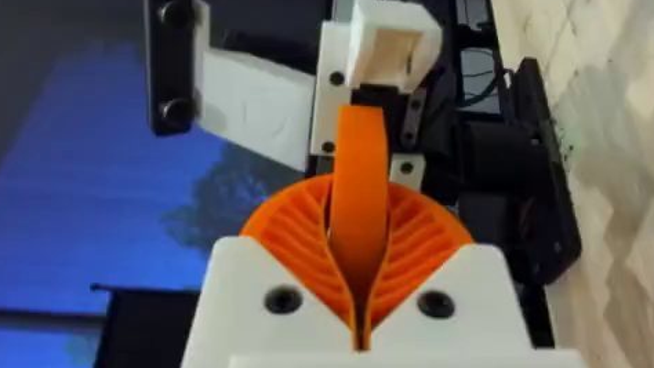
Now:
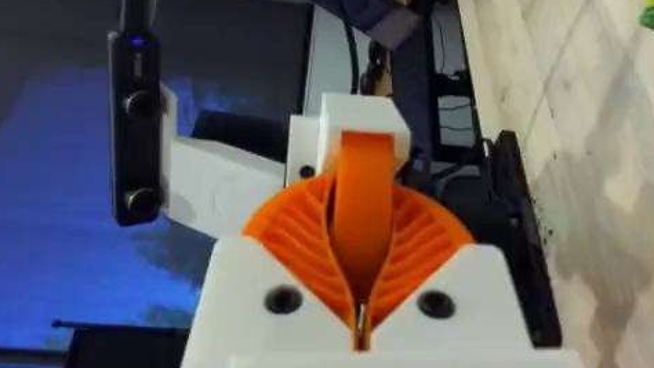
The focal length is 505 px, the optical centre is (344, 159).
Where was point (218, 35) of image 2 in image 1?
[240, 5]
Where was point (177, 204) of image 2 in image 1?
[209, 115]
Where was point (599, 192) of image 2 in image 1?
[620, 100]
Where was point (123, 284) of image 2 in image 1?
[155, 250]
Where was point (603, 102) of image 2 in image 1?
[626, 9]
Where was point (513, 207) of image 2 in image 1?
[534, 129]
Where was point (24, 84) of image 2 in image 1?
[53, 59]
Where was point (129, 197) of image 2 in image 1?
[163, 108]
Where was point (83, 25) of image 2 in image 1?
out of view
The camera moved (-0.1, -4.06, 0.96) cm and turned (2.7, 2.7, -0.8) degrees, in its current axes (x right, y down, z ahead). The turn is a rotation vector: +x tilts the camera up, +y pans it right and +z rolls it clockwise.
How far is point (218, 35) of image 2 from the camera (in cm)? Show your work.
Match in image 1: (240, 5)
Lens distortion: small
Corrected for the turn = (240, 5) rotated by (-2.7, -2.7, 0.8) degrees = (218, 28)
Disparity in y = 28 - 35 = -7 px, too small to triangulate
Depth by eye: about 287.6 cm
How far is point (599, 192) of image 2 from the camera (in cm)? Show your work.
Match in image 1: (620, 100)
Lens distortion: small
Corrected for the turn = (620, 100) rotated by (-2.7, -2.7, 0.8) degrees = (589, 129)
Disparity in y = 129 - 192 = -63 px
Pixels from centre = 129 - 159 = -30 px
Depth = (focal length * move down - pixels from centre * move ahead) / disparity = (505 * (-4.06) - (-30) * 0.96) / (-63) = (-2050.3 - (-28.8)) / (-63) = -2021.5 / (-63) = 32.1 cm
